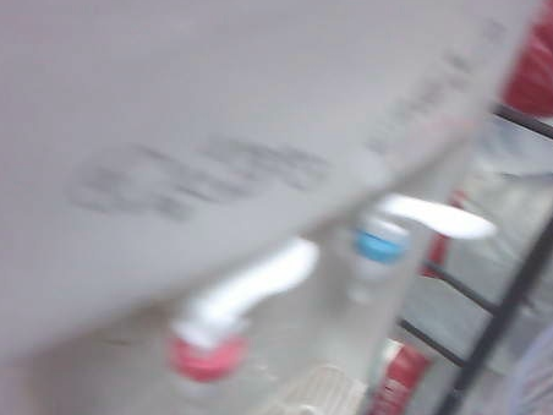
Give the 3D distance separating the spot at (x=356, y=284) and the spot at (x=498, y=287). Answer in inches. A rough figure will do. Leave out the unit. 13
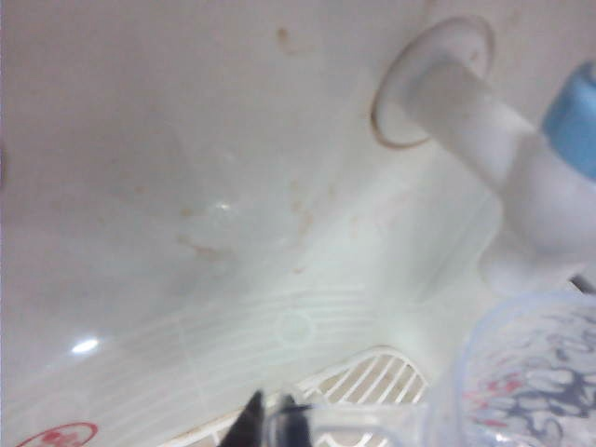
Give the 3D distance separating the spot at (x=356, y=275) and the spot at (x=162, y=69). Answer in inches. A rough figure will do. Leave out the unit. 4
